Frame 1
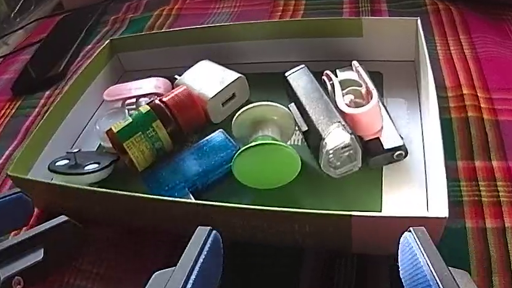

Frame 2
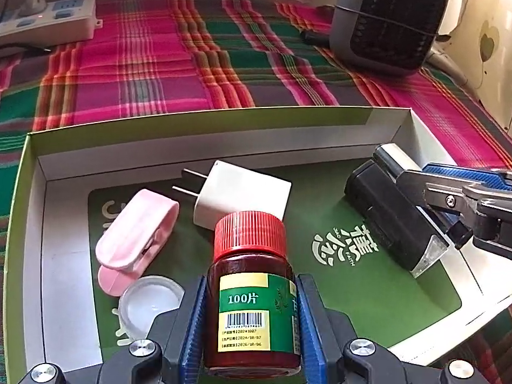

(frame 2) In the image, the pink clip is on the left.
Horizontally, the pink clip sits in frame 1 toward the right.
